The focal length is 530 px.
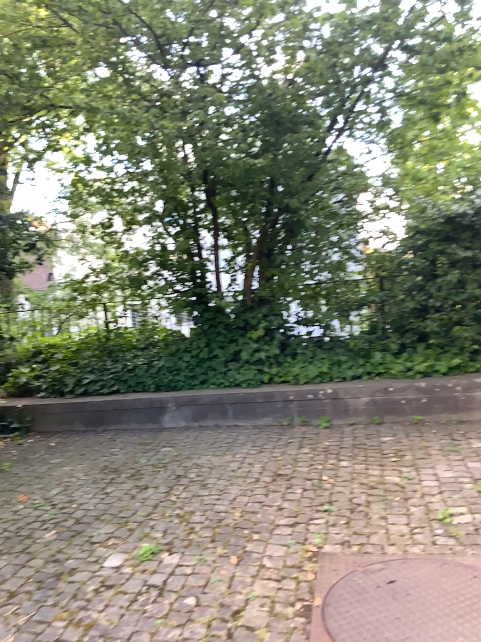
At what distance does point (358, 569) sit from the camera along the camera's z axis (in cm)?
242

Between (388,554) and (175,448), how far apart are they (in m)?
2.21

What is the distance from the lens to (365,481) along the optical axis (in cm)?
342

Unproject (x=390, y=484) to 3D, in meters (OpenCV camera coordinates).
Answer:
(0.96, 1.07, 3.34)

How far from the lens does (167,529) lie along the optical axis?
9.68ft

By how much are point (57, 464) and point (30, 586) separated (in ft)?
6.00

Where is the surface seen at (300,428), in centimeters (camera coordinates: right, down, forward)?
(54, 102, 470)

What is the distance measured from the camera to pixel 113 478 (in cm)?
379

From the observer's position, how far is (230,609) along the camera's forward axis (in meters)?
2.18

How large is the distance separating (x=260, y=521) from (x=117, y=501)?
3.21ft

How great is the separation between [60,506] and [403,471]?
2.23 meters

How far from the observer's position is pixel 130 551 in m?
2.71

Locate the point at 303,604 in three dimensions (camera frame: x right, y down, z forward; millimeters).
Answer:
(263, 1198, 2184)

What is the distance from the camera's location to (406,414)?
4555 millimetres

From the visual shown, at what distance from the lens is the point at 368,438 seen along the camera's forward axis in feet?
13.9

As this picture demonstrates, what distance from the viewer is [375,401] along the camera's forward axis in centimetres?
473
